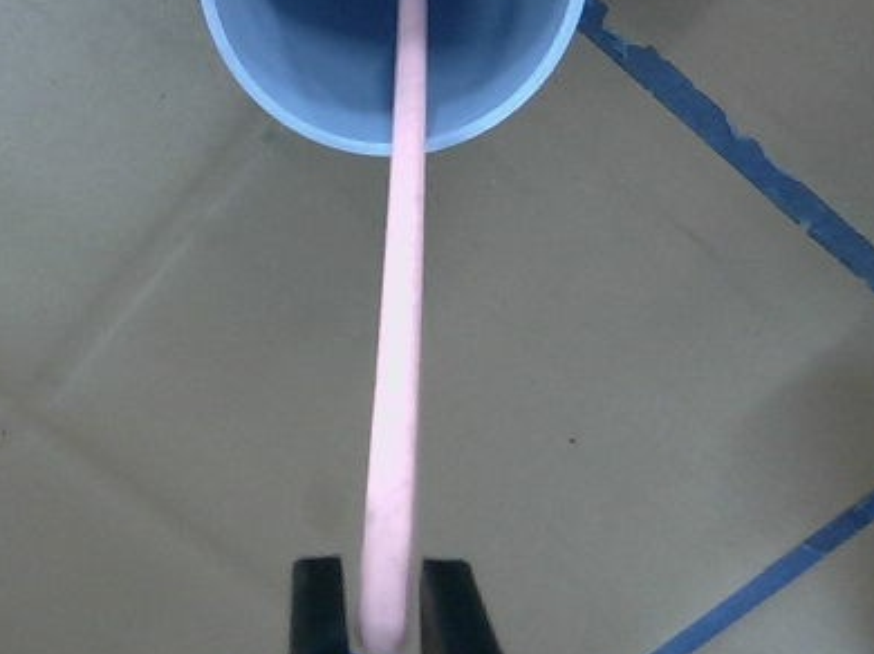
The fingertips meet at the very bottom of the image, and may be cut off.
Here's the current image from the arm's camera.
sideways and vertical correction to aim the gripper at the pink chopstick? (Unit: meters) Round it. Answer in a sentence.
In the plane at right angles to the fingers, the tool must move to align with the pink chopstick by 0.00 meters to the right and 0.04 meters up.
